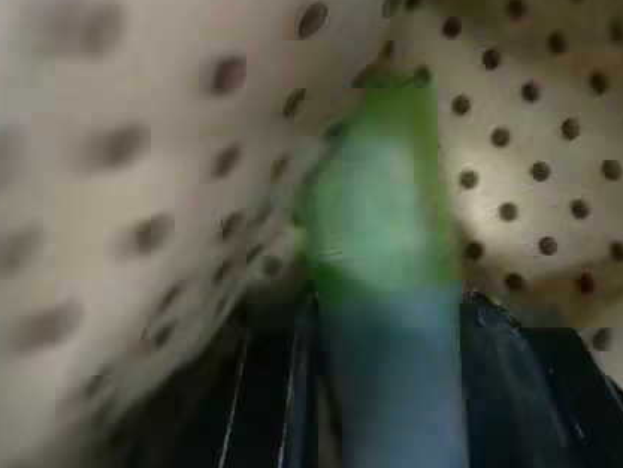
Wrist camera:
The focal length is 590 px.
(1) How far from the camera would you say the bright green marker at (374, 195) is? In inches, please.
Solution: 3.7 in
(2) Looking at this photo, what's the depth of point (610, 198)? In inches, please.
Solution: 4.0 in
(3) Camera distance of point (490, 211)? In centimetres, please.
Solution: 10.7 cm
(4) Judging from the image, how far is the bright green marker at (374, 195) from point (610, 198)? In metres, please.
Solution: 0.044 m
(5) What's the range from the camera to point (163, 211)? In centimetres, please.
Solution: 6.3 cm
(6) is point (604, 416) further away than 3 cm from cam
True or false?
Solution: True
